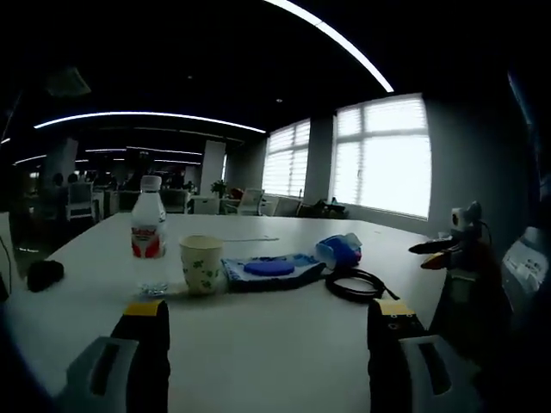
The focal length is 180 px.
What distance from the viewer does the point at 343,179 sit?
8.947 feet

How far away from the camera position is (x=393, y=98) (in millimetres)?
1811

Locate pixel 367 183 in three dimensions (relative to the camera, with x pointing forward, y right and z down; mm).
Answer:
(2350, 1365, -501)

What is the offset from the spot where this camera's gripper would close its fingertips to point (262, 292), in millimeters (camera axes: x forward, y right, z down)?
(172, -16, 78)

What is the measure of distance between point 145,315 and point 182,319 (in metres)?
0.152

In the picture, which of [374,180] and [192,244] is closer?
[192,244]

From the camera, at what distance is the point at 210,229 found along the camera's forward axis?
0.727m

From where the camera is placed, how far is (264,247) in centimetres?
57.2

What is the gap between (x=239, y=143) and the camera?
17.764 ft

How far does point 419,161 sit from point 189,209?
3.449 m

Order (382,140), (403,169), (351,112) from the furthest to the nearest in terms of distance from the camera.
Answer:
(351,112) → (382,140) → (403,169)

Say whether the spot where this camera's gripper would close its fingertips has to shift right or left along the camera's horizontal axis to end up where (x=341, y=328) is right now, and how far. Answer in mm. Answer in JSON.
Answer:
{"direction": "right", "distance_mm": 98}

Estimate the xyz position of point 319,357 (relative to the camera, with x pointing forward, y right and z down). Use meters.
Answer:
(0.155, 0.053, 0.156)

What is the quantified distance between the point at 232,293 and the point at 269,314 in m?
0.077

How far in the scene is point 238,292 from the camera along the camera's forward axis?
0.936ft

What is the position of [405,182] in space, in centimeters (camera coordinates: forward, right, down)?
(183.6, 168.3, -45.2)

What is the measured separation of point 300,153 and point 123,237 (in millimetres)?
3637

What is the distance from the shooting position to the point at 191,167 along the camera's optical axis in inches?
197.58

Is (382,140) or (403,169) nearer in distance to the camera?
(403,169)

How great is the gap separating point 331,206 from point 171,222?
214.2 centimetres

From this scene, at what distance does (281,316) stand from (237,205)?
117.16 inches

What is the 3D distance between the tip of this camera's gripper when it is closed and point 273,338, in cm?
11.4

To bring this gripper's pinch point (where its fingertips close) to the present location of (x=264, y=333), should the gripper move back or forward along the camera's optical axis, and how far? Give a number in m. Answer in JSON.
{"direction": "forward", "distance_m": 0.070}

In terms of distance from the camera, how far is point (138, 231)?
194 mm

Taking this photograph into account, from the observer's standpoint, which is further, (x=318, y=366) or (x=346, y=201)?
(x=346, y=201)

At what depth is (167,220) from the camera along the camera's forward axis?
77.1cm

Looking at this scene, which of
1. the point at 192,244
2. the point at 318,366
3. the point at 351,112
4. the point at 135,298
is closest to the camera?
the point at 318,366
